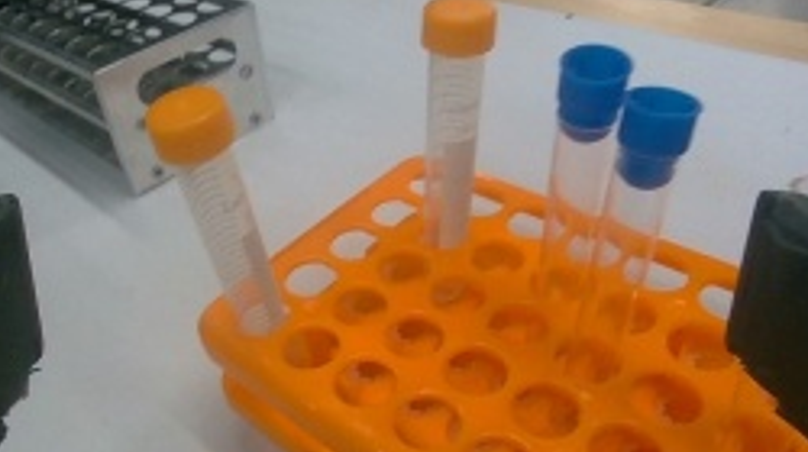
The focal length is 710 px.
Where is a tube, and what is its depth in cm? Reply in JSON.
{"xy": [192, 130], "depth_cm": 16.9}
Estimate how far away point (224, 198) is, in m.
0.186
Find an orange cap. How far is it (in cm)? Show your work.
Location: (460, 14)
Edge pixels: (425, 25), (492, 25)
Span in pixels = 492 - 425 = 67 px
Real span ≈ 1.9 cm
Depth = focal length × real span / span in pixels = 710 × 1.9 / 67 = 20.1 cm
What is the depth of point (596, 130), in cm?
16.8
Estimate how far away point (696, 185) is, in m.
0.327
